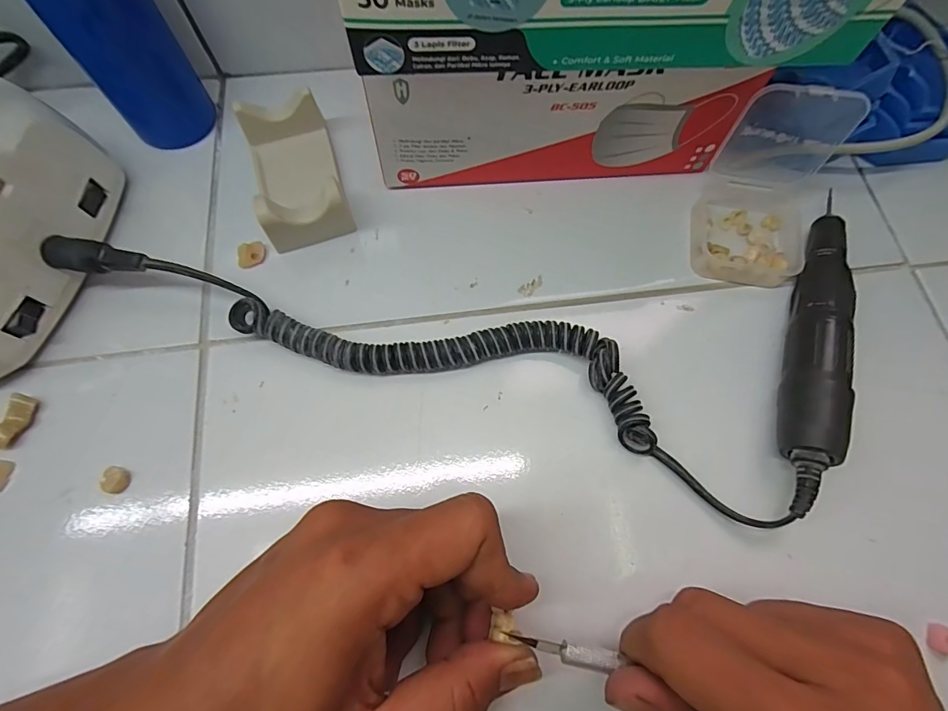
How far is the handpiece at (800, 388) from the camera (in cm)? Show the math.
Opposite edges: (49, 265), (847, 225)
Actual span: about 43.1 cm
Span in pixels = sqrt((847 - 49)^2 + (265 - 225)^2) = 799 px
Focal length: about 440 px
Depth = focal length * actual span / span in pixels = 440 * 43.1 / 799 = 23.7 cm
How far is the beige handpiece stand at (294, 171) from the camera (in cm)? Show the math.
Opposite edges: (245, 103), (289, 251)
Actual span: about 8.8 cm
Span in pixels = sqrt((289 - 245)^2 + (251 - 103)^2) = 154 px
Depth = focal length * actual span / span in pixels = 440 * 8.8 / 154 = 25.1 cm
